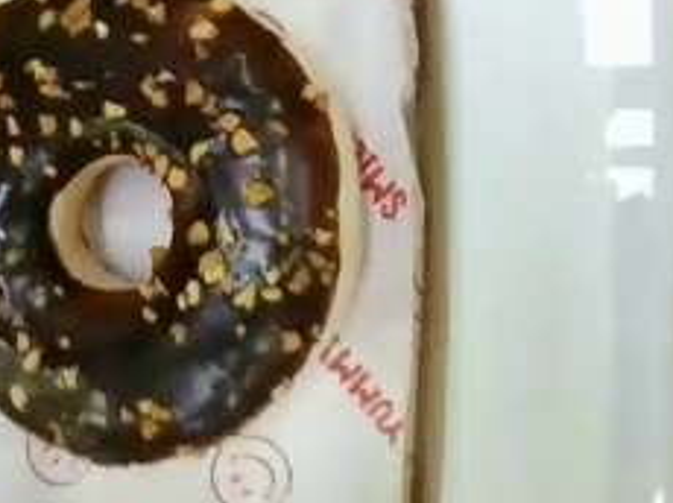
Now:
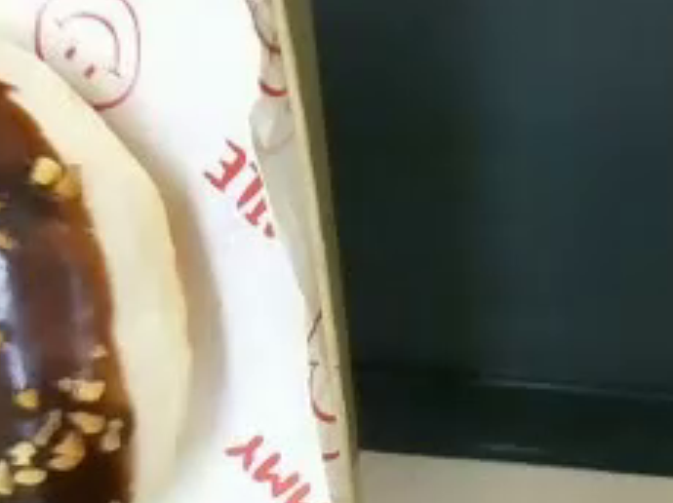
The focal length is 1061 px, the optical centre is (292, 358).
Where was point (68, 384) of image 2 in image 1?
moved
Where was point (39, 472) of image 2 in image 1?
moved
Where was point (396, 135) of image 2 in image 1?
out of view
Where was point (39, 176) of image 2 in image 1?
moved
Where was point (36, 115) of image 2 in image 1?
moved
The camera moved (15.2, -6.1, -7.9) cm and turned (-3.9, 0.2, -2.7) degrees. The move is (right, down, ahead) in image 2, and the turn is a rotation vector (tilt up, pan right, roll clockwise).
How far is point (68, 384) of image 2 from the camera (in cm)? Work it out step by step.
In image 1: it moved, so can't triangulate
Estimated depth: about 11.8 cm
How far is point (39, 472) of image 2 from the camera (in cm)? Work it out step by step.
In image 1: it moved, so can't triangulate
Estimated depth: about 11.9 cm
